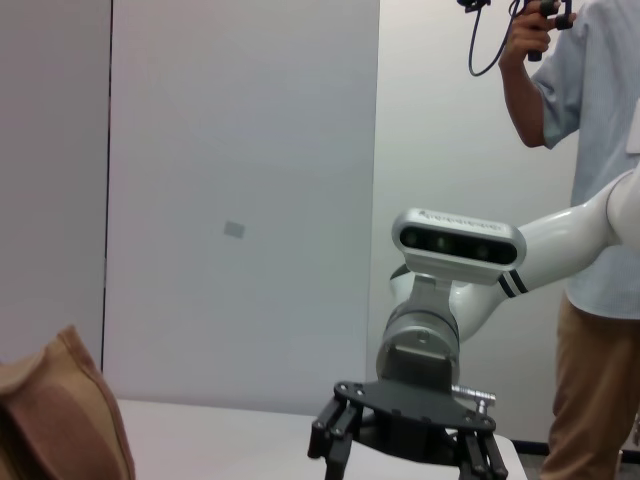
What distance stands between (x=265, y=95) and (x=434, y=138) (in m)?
1.416

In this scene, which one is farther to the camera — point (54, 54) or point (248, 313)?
point (248, 313)

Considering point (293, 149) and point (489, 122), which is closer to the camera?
point (293, 149)

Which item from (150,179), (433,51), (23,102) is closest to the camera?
(23,102)

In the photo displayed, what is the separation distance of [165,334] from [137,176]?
0.254m

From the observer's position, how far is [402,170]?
2.253 m

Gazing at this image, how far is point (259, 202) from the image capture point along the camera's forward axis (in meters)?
0.946

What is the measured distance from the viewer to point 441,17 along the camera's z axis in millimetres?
2206

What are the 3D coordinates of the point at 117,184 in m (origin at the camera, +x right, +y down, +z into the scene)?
(-0.310, -0.092, 0.969)

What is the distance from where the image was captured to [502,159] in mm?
2231

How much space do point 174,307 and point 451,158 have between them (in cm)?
152.5

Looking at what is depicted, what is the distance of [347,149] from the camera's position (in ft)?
3.046

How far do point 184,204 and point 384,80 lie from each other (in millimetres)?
1446

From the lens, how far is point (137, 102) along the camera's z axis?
3.143 ft

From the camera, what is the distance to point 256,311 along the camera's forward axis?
95.4cm

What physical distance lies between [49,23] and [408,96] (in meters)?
1.614

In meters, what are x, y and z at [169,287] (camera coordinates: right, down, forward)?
(-0.228, 0.071, 0.967)

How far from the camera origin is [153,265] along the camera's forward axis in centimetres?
96.8

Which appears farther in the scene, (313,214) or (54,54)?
(313,214)

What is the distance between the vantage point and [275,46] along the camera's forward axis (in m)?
0.925

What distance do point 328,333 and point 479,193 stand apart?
145.8cm

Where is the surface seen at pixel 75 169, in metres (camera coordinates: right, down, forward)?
(-0.340, -0.105, 0.877)

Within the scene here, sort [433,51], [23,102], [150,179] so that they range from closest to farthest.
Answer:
[23,102], [150,179], [433,51]
